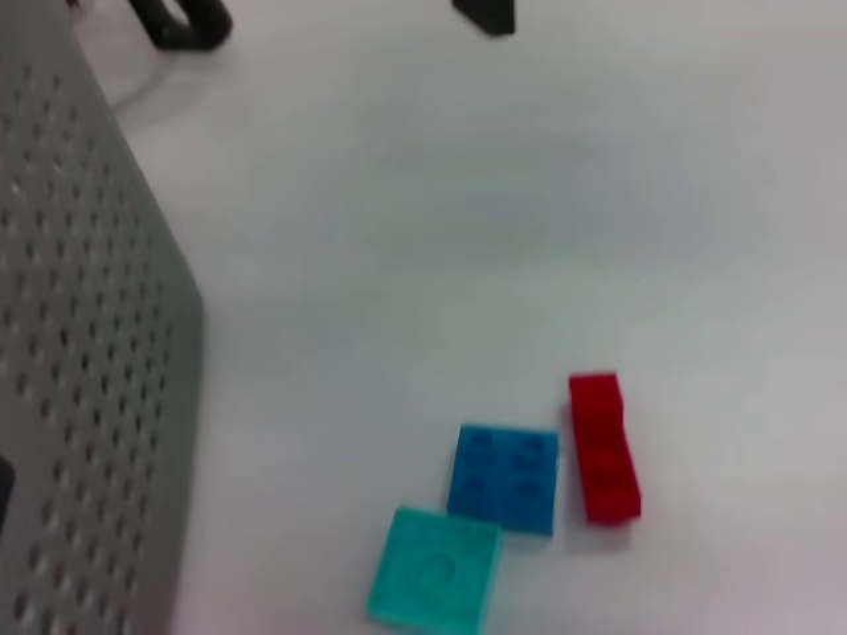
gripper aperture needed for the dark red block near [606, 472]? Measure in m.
0.015 m
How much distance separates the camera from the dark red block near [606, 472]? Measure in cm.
24.0 cm
